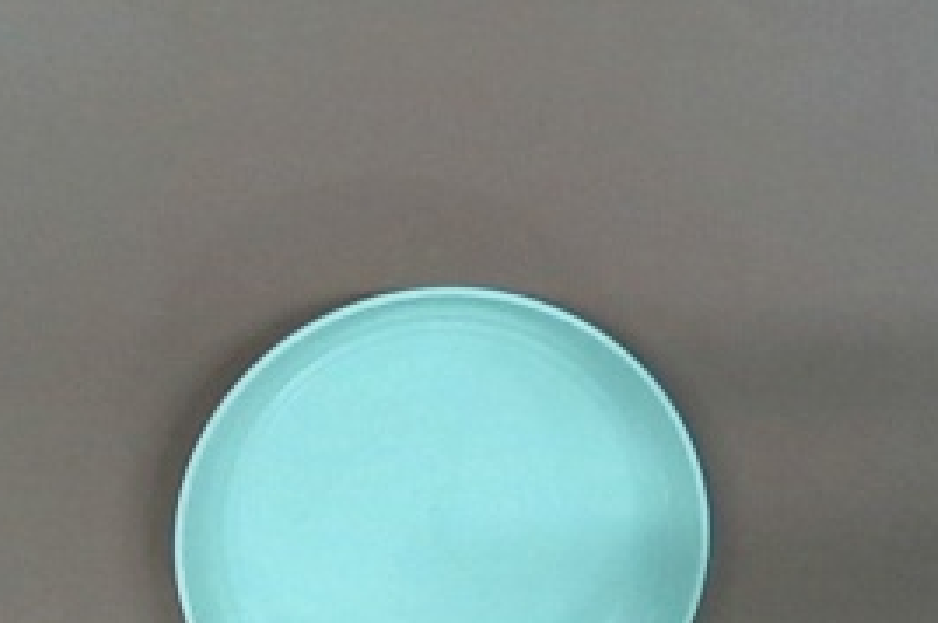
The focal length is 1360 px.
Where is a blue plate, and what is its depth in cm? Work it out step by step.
Pixel: (442, 519)
Edge pixels: (176, 539), (708, 539)
Apparent size = 708 - 176 = 532 px
True size ≈ 19.8 cm
Depth = focal length * true size / apparent size = 1360 * 19.8 / 532 = 50.6 cm
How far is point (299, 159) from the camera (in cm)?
49.0
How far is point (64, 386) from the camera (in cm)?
50.4
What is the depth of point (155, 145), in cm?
48.6
